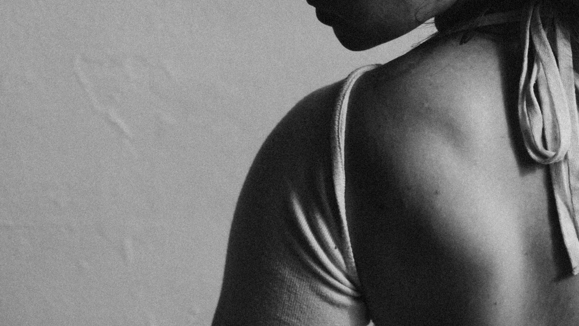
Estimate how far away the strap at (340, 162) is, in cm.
374.0
